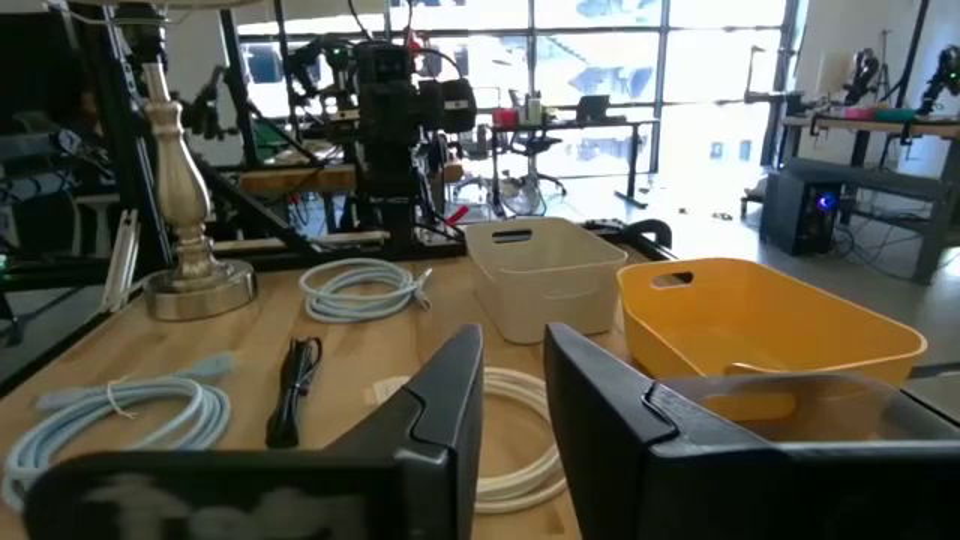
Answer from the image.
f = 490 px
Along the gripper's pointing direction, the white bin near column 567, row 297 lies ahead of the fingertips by 34 cm.
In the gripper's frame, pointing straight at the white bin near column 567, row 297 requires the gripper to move down.
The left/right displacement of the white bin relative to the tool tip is 8 cm right.
